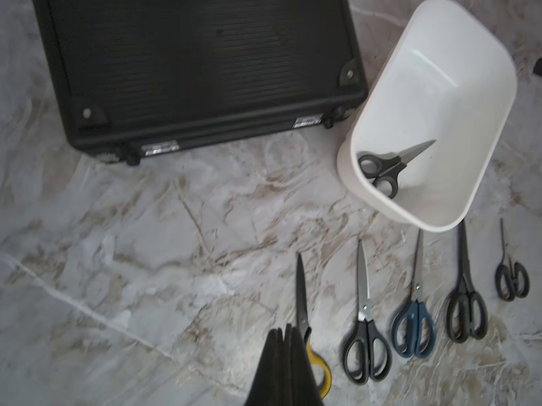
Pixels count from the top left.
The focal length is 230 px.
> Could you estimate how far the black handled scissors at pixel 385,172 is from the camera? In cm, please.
30.3 centimetres
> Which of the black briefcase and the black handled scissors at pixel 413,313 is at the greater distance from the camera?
the black handled scissors
